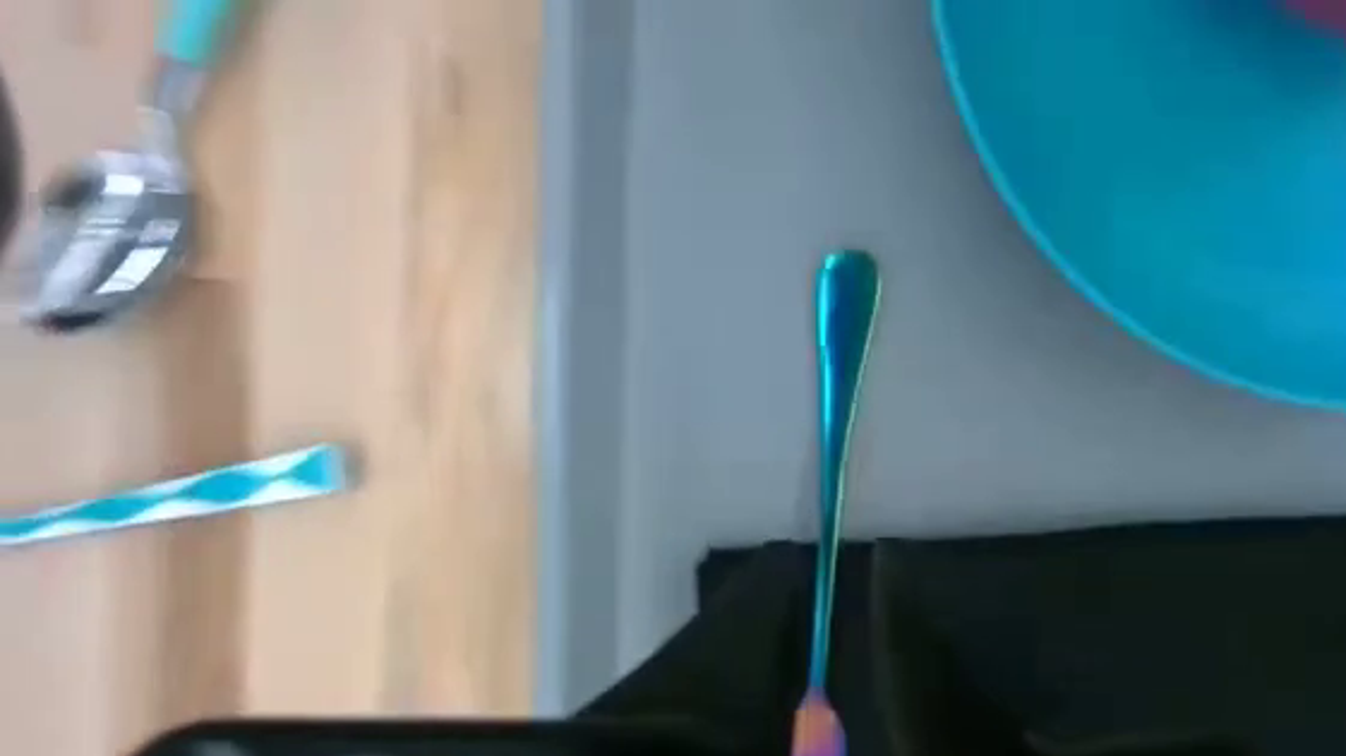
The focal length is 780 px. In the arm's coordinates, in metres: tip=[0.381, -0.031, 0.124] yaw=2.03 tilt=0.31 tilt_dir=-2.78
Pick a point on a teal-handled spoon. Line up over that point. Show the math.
Teal-handled spoon: pixel (113, 226)
Spot straight below the gripper: (795, 481)
Gap right in the image ≈ -0.197 m
Gap up in the image ≈ 0.076 m
Image right, in the arm's axes = (cos(yaw), sin(yaw)) = (cos(2.03), sin(2.03)) = (-0.443, 0.896)
Image up, in the arm's axes = (-sin(yaw), cos(yaw)) = (-0.896, -0.443)
Move = gap right · image right + gap up · image up = -0.197 · (-0.443, 0.896) + 0.076 · (-0.896, -0.443) = (0.019, -0.210) m
Goal = tip + move = (0.381, -0.031) + (0.019, -0.210) = (0.400, -0.241) m
Distance to move = √(0.019² + (-0.210)²) = 0.211 m
Already lined up (within 0.02 m)? 0.211 ≥ 0.02, so no
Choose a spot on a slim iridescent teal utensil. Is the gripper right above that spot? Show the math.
Slim iridescent teal utensil: pixel (850, 274)
Spot straight below the gripper: (795, 481)
Gap right in the image ≈ 0.017 m
Gap up in the image ≈ 0.063 m
Image right, in the arm's axes = (cos(yaw), sin(yaw)) = (cos(2.03), sin(2.03)) = (-0.443, 0.896)
Image up, in the arm's axes = (-sin(yaw), cos(yaw)) = (-0.896, -0.443)
Move = gap right · image right + gap up · image up = 0.017 · (-0.443, 0.896) + 0.063 · (-0.896, -0.443) = (-0.064, -0.013) m
Goal = tip + move = (0.381, -0.031) + (-0.064, -0.013) = (0.317, -0.044) m
Distance to move = √((-0.064)² + (-0.013)²) = 0.065 m
Lined up (within 0.02 m)? 0.065 ≥ 0.02, so no
